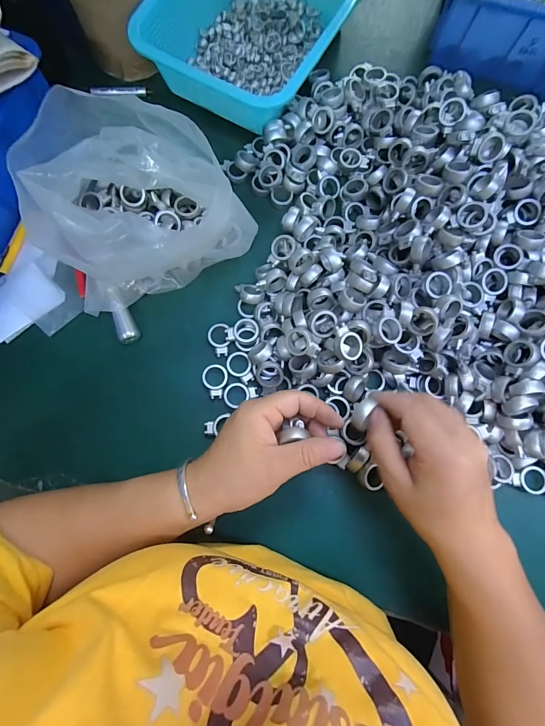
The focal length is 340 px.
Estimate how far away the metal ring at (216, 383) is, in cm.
34.2
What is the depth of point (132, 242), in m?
0.246
